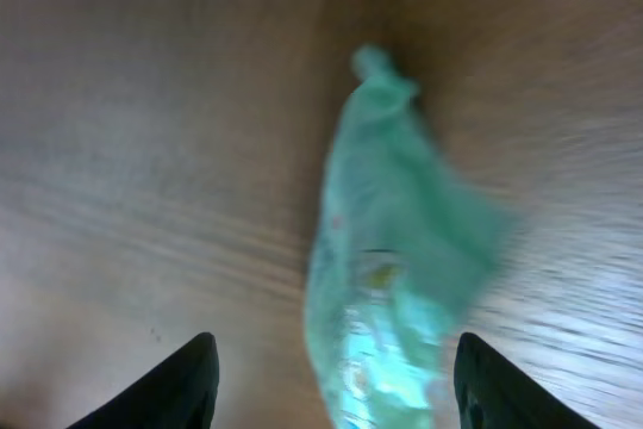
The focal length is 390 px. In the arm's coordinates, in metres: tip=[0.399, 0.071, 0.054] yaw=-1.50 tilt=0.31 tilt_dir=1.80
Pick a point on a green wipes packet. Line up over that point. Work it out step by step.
Green wipes packet: at (411, 231)
Going straight down, the gripper lands at: (376, 241)
Gap right in the image ≈ 0.011 m
Gap up in the image ≈ 0.004 m
Image right, in the arm's axes = (cos(yaw), sin(yaw)) = (cos(-1.50), sin(-1.50)) = (0.071, -0.997)
Image up, in the arm's axes = (-sin(yaw), cos(yaw)) = (0.997, 0.071)
Move = gap right × image right + gap up × image up = 0.011 × (0.071, -0.997) + 0.004 × (0.997, 0.071) = (0.005, -0.011) m
Target = tip + move = (0.399, 0.071) + (0.005, -0.011) = (0.404, 0.060) m
Length of the move = √(0.005² + (-0.011)²) = 0.012 m
Lined up already (within 0.02 m)? 0.012 < 0.02, so yes
